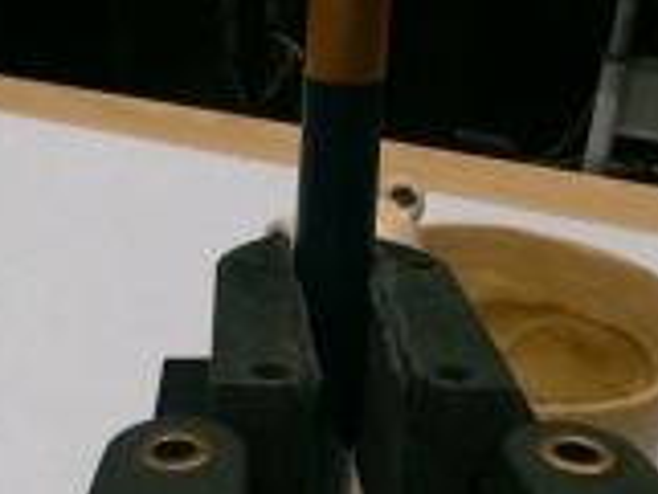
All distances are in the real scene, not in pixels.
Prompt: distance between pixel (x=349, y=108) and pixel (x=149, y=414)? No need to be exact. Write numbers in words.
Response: Twenty-one centimetres

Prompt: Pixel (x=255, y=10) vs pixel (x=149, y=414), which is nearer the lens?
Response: Pixel (x=149, y=414)

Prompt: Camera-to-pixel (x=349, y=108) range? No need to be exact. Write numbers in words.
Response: Eight centimetres

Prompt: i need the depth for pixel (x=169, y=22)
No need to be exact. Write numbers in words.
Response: One hundred sixty-two centimetres

